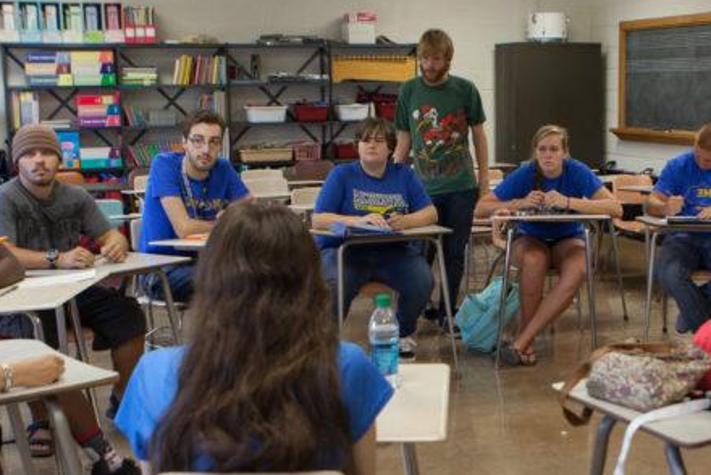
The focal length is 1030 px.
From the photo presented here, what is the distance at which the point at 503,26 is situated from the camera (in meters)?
9.90

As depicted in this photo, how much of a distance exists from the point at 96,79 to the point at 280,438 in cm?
760

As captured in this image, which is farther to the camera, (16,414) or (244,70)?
(244,70)

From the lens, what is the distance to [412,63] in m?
9.45

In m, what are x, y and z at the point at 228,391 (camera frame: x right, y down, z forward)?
(-0.19, 0.23, 1.57)

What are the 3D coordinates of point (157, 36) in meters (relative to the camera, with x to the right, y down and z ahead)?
(-1.62, -1.67, 9.06)

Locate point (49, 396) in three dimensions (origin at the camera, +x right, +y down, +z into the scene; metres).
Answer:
(-0.67, 0.36, 2.39)

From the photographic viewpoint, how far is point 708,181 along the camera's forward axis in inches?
203

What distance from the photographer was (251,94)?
934cm

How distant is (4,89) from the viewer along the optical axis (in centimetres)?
898

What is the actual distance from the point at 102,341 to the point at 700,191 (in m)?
3.00

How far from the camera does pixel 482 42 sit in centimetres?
987

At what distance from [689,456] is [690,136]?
5027mm

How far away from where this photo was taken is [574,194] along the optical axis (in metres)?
5.30

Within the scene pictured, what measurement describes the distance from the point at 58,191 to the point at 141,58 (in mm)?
5063

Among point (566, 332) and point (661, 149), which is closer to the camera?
point (566, 332)

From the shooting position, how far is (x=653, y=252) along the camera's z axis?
17.3ft

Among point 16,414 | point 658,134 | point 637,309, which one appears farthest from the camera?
point 658,134

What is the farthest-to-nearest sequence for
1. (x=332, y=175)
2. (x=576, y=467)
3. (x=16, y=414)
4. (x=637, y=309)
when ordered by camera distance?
(x=637, y=309)
(x=332, y=175)
(x=576, y=467)
(x=16, y=414)

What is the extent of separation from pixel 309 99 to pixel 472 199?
13.8 feet

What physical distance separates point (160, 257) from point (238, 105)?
17.8 ft

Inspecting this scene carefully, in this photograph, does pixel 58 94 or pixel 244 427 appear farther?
pixel 58 94

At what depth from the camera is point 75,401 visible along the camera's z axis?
12.1 feet
